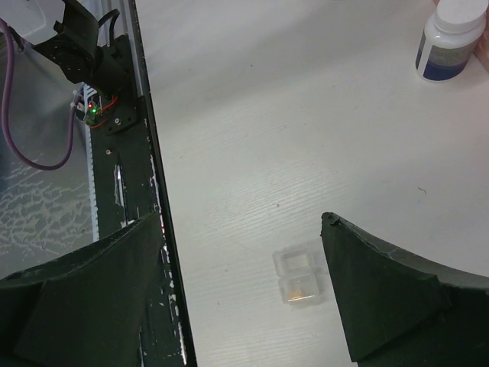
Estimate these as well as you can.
### Determine if the round white cap is positioned left of the end effector.
Nope

### how far do I still have to push forward to be even with the round white cap
Report lengths in centimeters. Leave out the unit.
20.4

